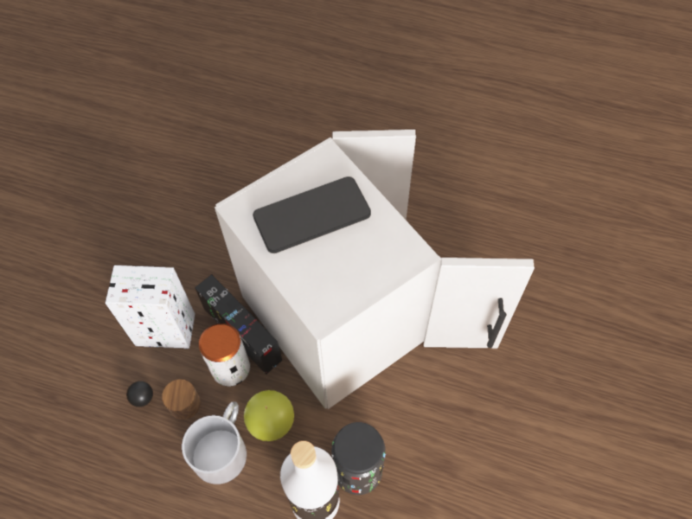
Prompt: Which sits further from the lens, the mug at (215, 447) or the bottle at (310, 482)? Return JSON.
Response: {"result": "mug"}

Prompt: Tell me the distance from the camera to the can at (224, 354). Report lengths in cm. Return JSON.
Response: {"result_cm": 113.1}

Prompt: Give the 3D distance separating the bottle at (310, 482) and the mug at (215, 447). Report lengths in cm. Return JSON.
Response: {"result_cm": 29.9}

